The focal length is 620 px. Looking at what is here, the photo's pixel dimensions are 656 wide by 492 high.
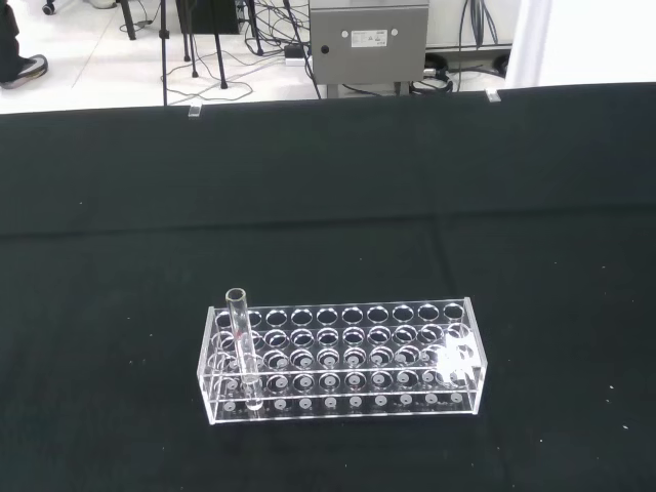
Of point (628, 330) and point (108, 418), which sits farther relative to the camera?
point (628, 330)

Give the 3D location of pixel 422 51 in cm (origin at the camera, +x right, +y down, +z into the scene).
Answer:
(30.3, -64.6, 207.6)

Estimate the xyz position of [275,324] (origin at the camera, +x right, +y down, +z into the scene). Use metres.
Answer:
(-0.052, 0.073, 0.589)

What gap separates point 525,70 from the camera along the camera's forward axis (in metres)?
1.881

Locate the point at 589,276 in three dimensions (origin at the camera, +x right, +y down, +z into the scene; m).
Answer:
(0.297, 0.033, 0.723)

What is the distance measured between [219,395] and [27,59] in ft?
8.217

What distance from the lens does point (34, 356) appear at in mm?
650

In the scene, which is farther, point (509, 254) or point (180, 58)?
point (180, 58)

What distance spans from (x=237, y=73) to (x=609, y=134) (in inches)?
75.75

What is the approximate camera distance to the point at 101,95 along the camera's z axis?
8.253 ft

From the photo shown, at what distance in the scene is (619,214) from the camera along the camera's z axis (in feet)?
2.651

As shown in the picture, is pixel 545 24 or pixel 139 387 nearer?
pixel 139 387

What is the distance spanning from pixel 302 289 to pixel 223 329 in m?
0.146

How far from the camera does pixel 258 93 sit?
2.482 meters

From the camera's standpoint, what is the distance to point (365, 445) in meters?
0.561

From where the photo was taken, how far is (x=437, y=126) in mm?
990

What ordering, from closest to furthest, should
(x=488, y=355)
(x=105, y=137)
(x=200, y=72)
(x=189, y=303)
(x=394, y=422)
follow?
(x=394, y=422)
(x=488, y=355)
(x=189, y=303)
(x=105, y=137)
(x=200, y=72)

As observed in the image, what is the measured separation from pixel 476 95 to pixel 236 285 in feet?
1.894

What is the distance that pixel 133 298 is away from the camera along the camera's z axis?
70.9 centimetres

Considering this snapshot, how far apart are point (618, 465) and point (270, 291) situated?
0.385m

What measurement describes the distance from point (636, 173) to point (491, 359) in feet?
1.368

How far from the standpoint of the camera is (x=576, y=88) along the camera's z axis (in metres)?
1.073

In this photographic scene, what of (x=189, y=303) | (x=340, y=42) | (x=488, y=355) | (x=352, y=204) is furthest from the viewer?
(x=340, y=42)
